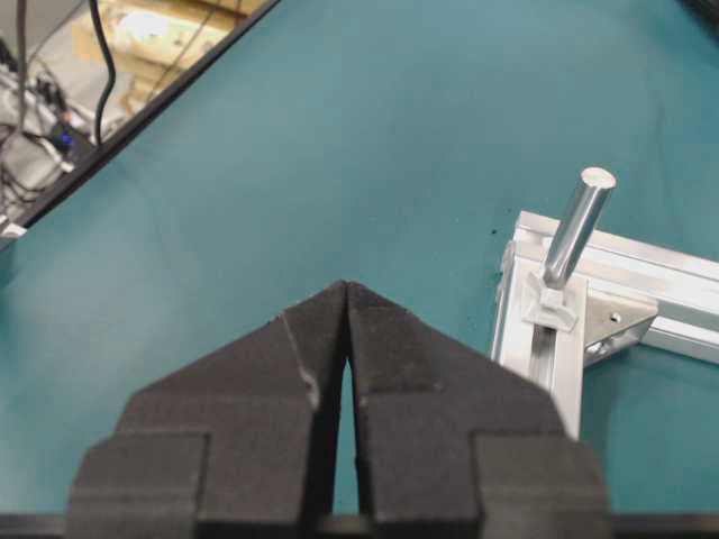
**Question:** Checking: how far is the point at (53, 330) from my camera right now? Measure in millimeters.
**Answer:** 271mm.

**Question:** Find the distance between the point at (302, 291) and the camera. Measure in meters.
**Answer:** 0.300m.

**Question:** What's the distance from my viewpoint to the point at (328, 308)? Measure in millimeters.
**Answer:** 132mm.

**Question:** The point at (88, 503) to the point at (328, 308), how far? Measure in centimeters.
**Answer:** 6.2cm.

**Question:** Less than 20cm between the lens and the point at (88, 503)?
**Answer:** Yes.

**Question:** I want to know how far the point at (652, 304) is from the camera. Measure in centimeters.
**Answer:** 28.8cm.

